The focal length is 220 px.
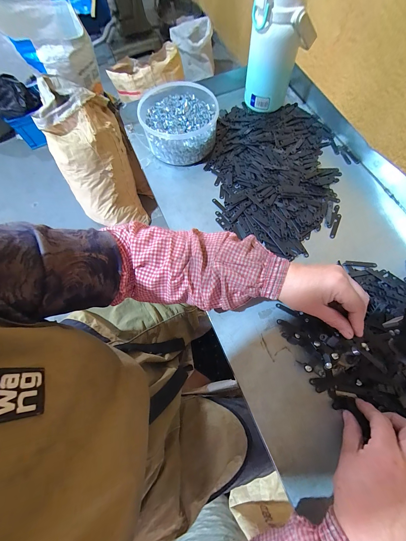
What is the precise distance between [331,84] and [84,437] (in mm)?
1835

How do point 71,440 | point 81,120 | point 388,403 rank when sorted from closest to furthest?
1. point 71,440
2. point 388,403
3. point 81,120

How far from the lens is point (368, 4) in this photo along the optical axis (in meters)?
0.971

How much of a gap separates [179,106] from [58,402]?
0.525m

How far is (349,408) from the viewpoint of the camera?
269 mm

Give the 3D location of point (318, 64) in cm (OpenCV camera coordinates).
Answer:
(62.8, -110.2, 124.7)

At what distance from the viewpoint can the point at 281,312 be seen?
331mm

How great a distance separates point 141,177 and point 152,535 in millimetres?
1563

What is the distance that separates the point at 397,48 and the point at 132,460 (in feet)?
5.057

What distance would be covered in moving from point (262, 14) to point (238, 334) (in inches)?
20.58

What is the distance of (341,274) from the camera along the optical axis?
247 mm

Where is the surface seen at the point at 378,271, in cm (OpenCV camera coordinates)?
(28.8, 0.4, 35.0)

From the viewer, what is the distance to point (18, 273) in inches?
7.91

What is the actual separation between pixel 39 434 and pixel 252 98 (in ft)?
2.111

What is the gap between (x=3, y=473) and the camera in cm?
14.8

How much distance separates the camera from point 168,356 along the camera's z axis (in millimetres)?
495

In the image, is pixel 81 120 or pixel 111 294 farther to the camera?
pixel 81 120

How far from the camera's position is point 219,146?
47.6 centimetres

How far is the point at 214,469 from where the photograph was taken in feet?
1.229

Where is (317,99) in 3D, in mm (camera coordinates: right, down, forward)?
(256, -375, 507)

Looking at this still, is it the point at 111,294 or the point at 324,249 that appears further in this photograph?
the point at 324,249

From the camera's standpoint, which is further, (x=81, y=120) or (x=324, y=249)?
(x=81, y=120)

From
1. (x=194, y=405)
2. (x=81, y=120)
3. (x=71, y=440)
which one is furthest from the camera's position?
(x=81, y=120)
